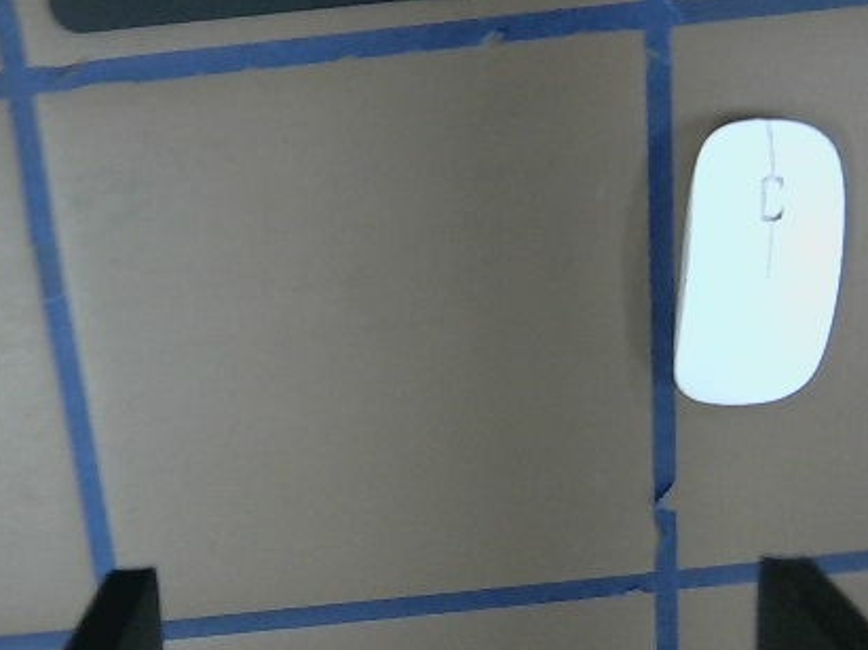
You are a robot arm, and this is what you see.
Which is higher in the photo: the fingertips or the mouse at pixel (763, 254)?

The mouse at pixel (763, 254) is higher in the photo.

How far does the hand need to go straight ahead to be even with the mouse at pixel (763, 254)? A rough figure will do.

Around 21 centimeters to go.

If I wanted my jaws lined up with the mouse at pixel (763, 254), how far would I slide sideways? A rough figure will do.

About 13 centimeters right.

